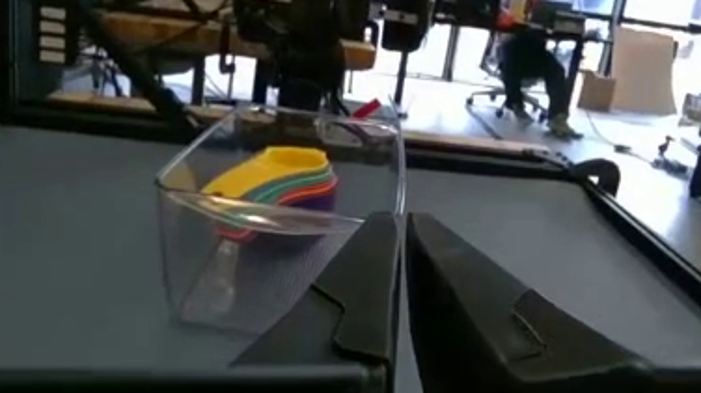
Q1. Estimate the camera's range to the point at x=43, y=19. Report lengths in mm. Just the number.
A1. 724

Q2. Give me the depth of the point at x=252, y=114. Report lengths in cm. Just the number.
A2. 54.1

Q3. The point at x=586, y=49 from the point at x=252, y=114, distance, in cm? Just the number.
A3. 456.3

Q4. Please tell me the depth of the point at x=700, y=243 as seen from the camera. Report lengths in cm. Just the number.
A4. 283.0

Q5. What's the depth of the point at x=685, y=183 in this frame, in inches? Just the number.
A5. 144.2

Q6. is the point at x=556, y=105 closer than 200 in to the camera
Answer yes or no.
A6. yes

